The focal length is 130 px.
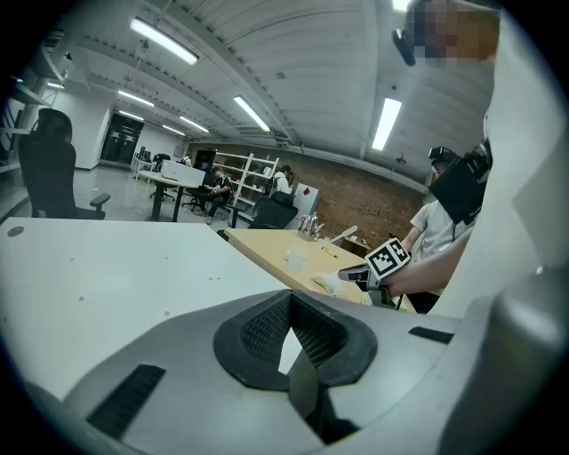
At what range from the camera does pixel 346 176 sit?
3352 mm

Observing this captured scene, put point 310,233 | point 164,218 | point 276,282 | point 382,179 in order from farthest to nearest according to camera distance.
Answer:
point 382,179
point 164,218
point 310,233
point 276,282

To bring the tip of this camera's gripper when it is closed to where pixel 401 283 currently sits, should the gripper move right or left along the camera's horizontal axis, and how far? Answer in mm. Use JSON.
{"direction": "right", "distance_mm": 251}

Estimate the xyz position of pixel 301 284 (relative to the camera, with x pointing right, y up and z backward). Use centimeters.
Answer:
(4.6, -20.2, -43.2)

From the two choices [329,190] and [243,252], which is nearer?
[243,252]

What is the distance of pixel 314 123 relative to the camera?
2647mm

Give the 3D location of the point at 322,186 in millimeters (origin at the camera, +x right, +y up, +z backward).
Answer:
(948, 1085, -3598)

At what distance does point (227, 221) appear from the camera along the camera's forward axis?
123.78 inches

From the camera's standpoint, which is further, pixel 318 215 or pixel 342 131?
pixel 318 215

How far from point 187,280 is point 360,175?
12.883 ft

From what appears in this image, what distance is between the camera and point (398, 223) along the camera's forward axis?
9.277ft

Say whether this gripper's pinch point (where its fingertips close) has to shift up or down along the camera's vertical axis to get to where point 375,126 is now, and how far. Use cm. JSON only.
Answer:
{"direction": "up", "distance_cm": 188.4}

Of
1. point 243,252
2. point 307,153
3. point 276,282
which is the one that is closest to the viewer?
point 276,282

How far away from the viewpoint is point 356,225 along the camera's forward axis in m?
3.228

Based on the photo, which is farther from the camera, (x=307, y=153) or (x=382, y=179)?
(x=307, y=153)

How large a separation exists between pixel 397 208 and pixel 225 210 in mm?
4873

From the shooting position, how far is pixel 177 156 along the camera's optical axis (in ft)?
15.022

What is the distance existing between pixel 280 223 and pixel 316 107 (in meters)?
2.394

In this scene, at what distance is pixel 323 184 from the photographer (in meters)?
3.589

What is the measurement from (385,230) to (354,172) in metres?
1.709

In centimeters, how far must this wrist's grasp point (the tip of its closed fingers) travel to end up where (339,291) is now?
43.3

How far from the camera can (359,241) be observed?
3124mm

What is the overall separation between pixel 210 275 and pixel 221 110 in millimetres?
4736

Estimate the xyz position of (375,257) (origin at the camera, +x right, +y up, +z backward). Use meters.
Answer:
(0.205, -0.076, -0.279)

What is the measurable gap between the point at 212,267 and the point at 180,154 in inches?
279.50

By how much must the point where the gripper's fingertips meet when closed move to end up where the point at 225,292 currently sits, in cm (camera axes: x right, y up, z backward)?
(-14.9, -10.0, -15.9)

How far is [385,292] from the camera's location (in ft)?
0.885
